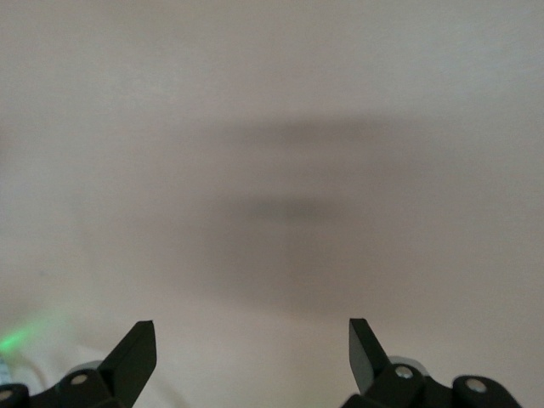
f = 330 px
Tell me how far it is between the surface at column 334, row 275 and the surface at column 244, row 26.
=> The distance separating the surface at column 334, row 275 and the surface at column 244, row 26 is roughly 34.5 centimetres.
Pick the nearer of the surface at column 250, row 44 and the surface at column 110, row 49.
=> Of the two, the surface at column 250, row 44 and the surface at column 110, row 49, the one nearest the camera is the surface at column 250, row 44.
camera to the surface at column 237, row 388 distance pls
=> The surface at column 237, row 388 appears at a camera distance of 61.2 centimetres.
